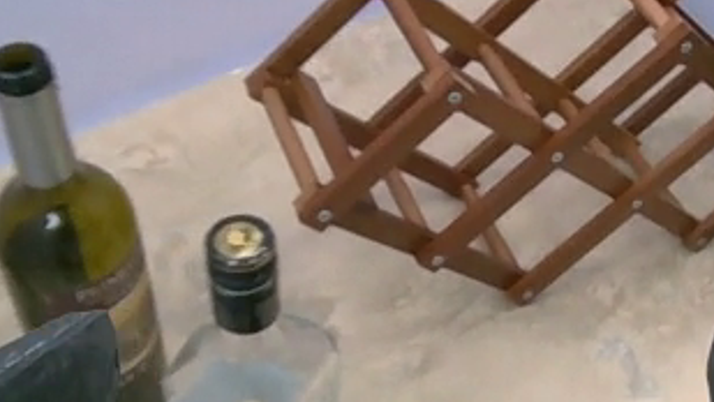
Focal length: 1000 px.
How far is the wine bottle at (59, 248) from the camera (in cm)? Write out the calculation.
Actual size ≈ 7.0 cm
Edge pixels: (1, 268), (137, 223)
Size in pixels = √((137 − 1)² + (268 − 223)²) = 143 px
Distance from the camera = focal length × actual size ÷ size in pixels = 1000 × 7.0 ÷ 143 = 49.0 cm
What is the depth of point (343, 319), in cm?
71.9
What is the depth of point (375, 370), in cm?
69.1
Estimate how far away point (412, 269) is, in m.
0.76
